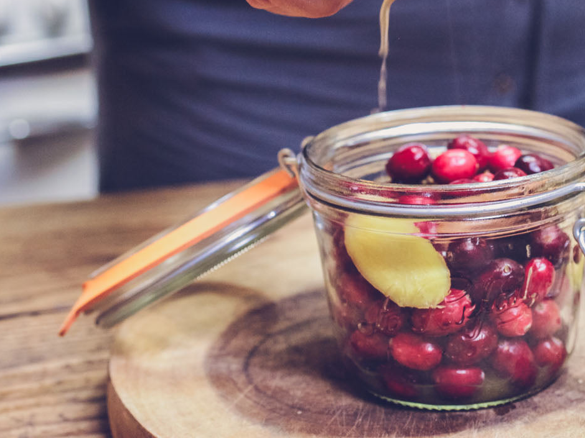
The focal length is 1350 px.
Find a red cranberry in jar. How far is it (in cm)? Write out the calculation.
Position in the image: (444, 315)
Edge pixels: (412, 330), (470, 302)
Size in the image = √((470 - 412)² + (330 - 302)²) = 64 px
True size ≈ 2.1 cm
Distance from the camera = focal length · true size / size in the image = 1350 · 2.1 / 64 = 44.3 cm
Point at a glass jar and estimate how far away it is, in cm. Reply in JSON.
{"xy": [422, 260], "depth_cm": 43.9}
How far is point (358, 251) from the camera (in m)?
0.449
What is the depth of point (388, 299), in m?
0.444
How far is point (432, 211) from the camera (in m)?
0.441
